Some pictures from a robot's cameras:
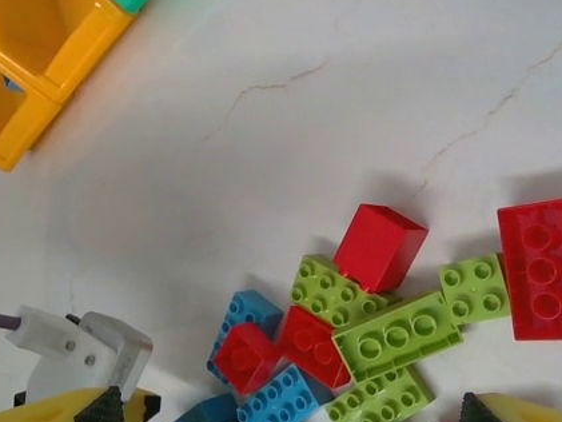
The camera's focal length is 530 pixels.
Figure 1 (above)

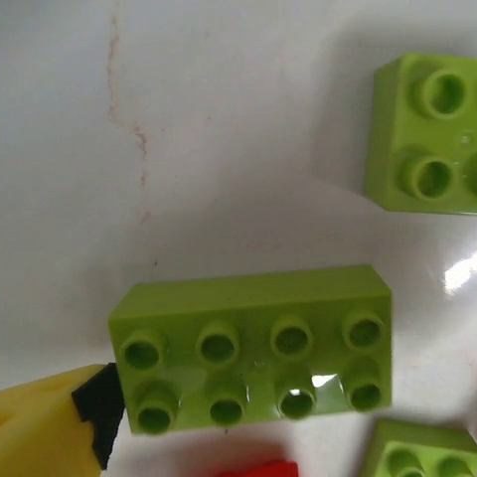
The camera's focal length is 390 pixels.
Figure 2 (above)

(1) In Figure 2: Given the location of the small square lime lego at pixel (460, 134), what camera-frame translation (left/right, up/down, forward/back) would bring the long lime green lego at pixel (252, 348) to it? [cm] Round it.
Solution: right 4, then up 5, then back 1
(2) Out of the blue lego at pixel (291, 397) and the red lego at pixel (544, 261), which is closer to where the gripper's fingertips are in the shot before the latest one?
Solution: red lego
